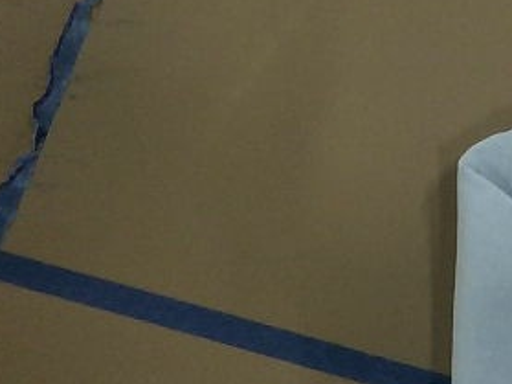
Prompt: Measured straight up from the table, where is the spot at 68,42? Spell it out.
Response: Zero inches

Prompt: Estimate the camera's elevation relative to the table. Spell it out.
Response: Twelve inches

